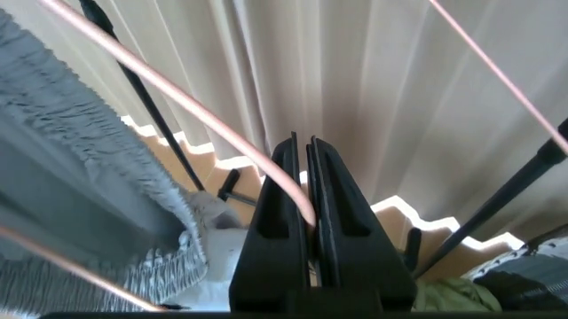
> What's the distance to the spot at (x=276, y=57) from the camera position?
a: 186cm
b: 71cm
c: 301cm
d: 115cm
b
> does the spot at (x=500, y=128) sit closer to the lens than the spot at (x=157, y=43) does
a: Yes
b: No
a
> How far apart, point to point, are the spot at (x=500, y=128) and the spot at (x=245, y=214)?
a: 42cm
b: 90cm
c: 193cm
b
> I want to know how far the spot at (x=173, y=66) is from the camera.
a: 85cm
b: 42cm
a
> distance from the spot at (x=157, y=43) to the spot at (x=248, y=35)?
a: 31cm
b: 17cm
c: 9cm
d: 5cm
a
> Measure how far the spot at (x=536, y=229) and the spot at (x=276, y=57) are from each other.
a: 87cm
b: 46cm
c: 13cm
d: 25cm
a
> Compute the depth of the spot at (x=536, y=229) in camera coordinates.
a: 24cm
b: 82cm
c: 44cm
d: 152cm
b
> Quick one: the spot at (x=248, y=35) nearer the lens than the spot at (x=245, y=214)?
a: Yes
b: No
a
